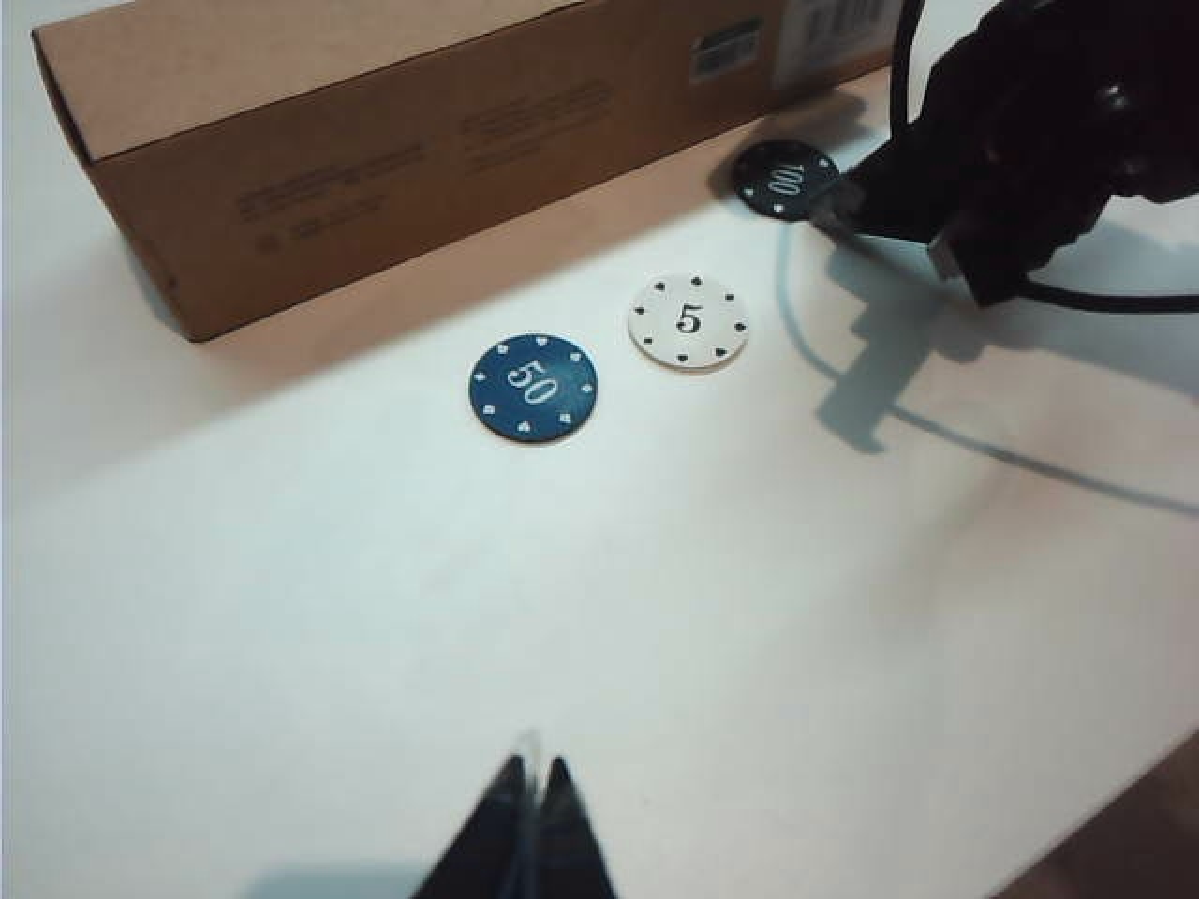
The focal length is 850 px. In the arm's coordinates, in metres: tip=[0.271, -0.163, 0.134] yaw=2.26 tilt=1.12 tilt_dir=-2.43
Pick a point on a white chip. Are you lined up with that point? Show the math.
White chip: pixel (688, 323)
Going straight down, the gripper lands: below the image
Error right in the image: about 0.027 m
Error up in the image: about 0.165 m
Image right, in the arm's axes = (cos(yaw), sin(yaw)) = (cos(2.26), sin(2.26)) = (-0.636, 0.772)
Image up, in the arm's axes = (-sin(yaw), cos(yaw)) = (-0.772, -0.636)
Move = error right * image right + error up * image up = 0.027 * (-0.636, 0.772) + 0.165 * (-0.772, -0.636) = (-0.145, -0.084) m
Goal = tip + move = (0.271, -0.163) + (-0.145, -0.084) = (0.126, -0.247) m
Length of the move = sqrt((-0.145)^2 + (-0.084)^2) = 0.168 m
Lined up (within 0.02 m)? 0.168 >= 0.02, so no
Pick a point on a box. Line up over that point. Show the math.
Box: pixel (276, 150)
Going straight down, the gripper lands: below the image
Error right in the image: about -0.085 m
Error up in the image: about 0.170 m
Image right, in the arm's axes = (cos(yaw), sin(yaw)) = (cos(2.26), sin(2.26)) = (-0.636, 0.772)
Image up, in the arm's axes = (-sin(yaw), cos(yaw)) = (-0.772, -0.636)
Move = error right * image right + error up * image up = -0.085 * (-0.636, 0.772) + 0.170 * (-0.772, -0.636) = (-0.077, -0.174) m
Goal = tip + move = (0.271, -0.163) + (-0.077, -0.174) = (0.194, -0.337) m
Length of the move = sqrt((-0.077)^2 + (-0.174)^2) = 0.190 m
Lined up before the move (within 0.02 m)? 0.190 >= 0.02, so no
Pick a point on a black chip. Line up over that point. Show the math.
Black chip: pixel (780, 176)
Going straight down, the gripper lands: below the image
Error right in the image: about 0.061 m
Error up in the image: about 0.233 m
Image right, in the arm's axes = (cos(yaw), sin(yaw)) = (cos(2.26), sin(2.26)) = (-0.636, 0.772)
Image up, in the arm's axes = (-sin(yaw), cos(yaw)) = (-0.772, -0.636)
Move = error right * image right + error up * image up = 0.061 * (-0.636, 0.772) + 0.233 * (-0.772, -0.636) = (-0.219, -0.101) m
Goal = tip + move = (0.271, -0.163) + (-0.219, -0.101) = (0.052, -0.264) m
Length of the move = sqrt((-0.219)^2 + (-0.101)^2) = 0.241 m
Lined up before the move (within 0.02 m)? 0.241 >= 0.02, so no
